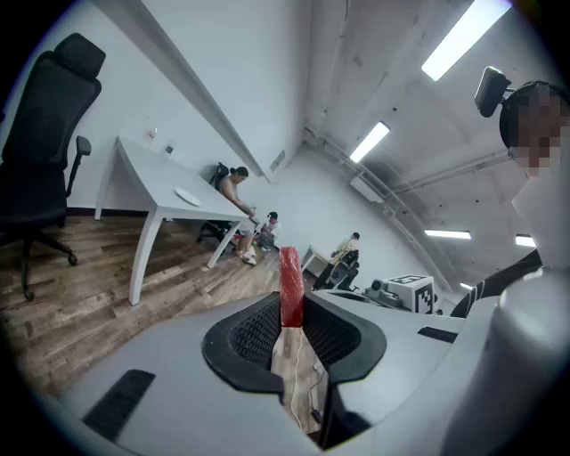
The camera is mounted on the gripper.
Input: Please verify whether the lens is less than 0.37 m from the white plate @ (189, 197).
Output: No.
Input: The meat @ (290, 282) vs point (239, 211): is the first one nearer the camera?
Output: Yes.
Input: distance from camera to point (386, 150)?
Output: 219.9 cm.
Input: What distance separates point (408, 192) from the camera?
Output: 270.2 cm.
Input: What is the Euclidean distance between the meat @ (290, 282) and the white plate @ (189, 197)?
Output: 83.9 cm.
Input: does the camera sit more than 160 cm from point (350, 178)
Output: Yes.
